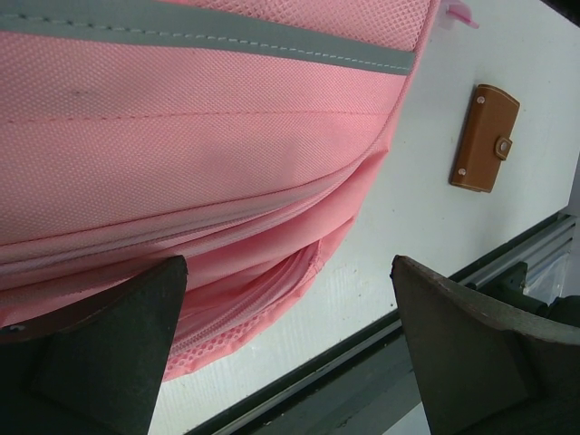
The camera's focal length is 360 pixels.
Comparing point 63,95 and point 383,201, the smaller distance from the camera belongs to point 63,95.
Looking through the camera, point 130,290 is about 10.3 cm away.
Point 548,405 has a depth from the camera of 6.1 cm.
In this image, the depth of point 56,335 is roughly 6.9 cm.
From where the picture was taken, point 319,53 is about 13.0 cm away.
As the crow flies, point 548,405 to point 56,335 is 9.2 cm.
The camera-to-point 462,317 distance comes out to 8.7 cm.
